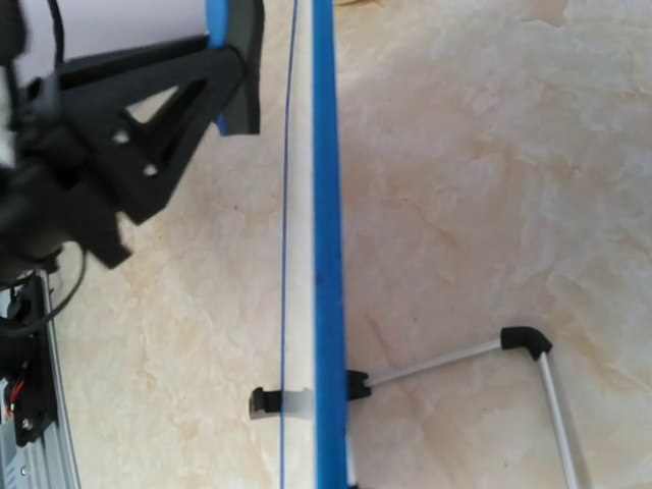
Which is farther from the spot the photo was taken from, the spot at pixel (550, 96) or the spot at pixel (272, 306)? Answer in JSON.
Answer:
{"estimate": "spot at pixel (272, 306)"}
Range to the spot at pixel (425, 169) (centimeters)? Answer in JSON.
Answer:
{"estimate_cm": 31.3}
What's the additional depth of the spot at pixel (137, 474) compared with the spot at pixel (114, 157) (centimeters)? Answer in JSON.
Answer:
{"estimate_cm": 15.0}
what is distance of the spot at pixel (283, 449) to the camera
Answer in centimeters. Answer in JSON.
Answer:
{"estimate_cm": 29.6}
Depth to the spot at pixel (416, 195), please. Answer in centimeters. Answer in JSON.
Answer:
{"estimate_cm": 31.0}
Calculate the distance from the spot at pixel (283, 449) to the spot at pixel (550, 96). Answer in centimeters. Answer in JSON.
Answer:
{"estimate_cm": 25.9}
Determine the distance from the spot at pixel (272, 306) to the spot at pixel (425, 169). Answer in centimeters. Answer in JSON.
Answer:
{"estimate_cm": 13.3}
